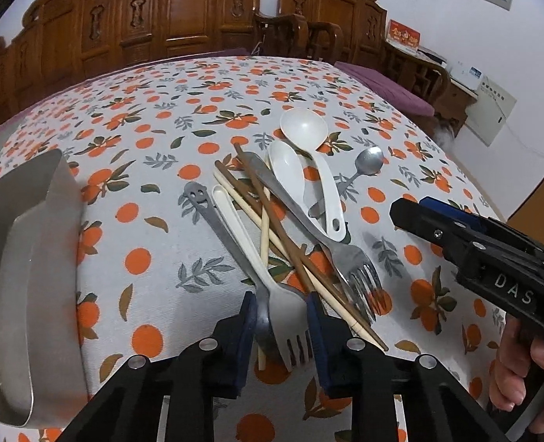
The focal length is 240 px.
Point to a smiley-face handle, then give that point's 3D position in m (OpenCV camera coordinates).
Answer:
[220,228], at (-0.038, 0.005, 0.175)

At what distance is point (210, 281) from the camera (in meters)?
0.148

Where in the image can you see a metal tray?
(22, 270)

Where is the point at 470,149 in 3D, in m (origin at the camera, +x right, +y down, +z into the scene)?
(1.378, -0.542, 1.197)

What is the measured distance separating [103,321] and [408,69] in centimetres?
153.4

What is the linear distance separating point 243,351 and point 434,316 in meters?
0.158

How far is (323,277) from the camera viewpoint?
157 millimetres

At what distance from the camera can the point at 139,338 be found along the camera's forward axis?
0.117 metres

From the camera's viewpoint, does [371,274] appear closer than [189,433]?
No

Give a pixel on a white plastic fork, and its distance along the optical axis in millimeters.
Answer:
(283,306), 121 millimeters

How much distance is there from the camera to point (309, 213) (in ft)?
0.618

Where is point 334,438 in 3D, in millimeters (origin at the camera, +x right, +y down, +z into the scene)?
(35, 124, 91)

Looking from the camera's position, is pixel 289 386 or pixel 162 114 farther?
pixel 162 114

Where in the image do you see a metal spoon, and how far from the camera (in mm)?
[365,165], 239 mm

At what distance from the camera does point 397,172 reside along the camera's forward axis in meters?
0.259

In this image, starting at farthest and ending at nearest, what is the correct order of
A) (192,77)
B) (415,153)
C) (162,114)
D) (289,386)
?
1. (192,77)
2. (415,153)
3. (162,114)
4. (289,386)

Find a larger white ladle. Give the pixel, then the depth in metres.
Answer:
(310, 146), 0.243 metres

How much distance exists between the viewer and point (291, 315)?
11.9 centimetres

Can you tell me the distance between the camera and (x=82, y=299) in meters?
0.122

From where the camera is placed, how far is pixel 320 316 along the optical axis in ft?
0.310

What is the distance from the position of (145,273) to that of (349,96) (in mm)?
451

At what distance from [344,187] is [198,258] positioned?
147mm
